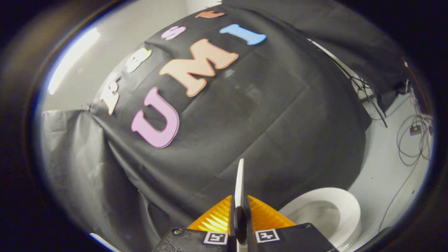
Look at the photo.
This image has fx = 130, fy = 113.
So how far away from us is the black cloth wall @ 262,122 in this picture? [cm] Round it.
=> 53 centimetres
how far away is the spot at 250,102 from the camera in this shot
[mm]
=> 555 millimetres
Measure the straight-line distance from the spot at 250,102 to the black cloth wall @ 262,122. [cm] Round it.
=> 11 centimetres
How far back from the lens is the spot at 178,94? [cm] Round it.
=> 64 centimetres
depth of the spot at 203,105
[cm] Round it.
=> 60 centimetres
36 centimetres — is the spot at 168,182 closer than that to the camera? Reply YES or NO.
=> NO
